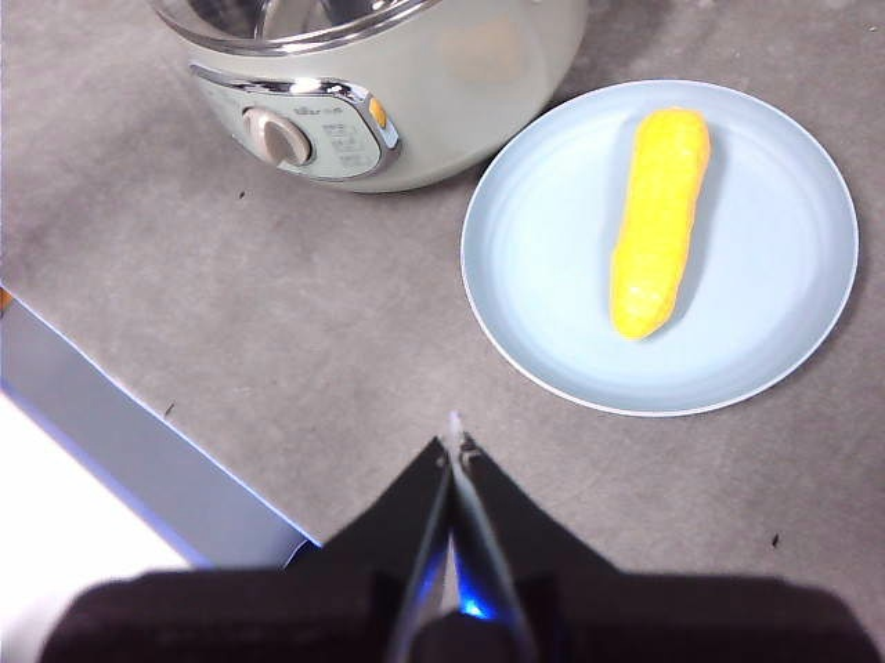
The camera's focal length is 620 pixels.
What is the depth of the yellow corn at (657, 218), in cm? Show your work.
Real size: about 12.7 cm
Edges: (635, 337), (679, 108)
Size in pixels = sqrt((679 - 635)^2 + (337 - 108)^2) = 233 px
Distance from the camera = focal length * real size / size in pixels = 620 * 12.7 / 233 = 33.8 cm
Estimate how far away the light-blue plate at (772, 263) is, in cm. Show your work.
Real size: about 19.9 cm
Edges: (462, 247), (858, 247)
Size in pixels = 858 - 462 = 396 px
Distance from the camera = focal length * real size / size in pixels = 620 * 19.9 / 396 = 31.2 cm
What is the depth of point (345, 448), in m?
0.356
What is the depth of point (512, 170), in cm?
37.4
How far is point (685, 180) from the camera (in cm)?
32.2
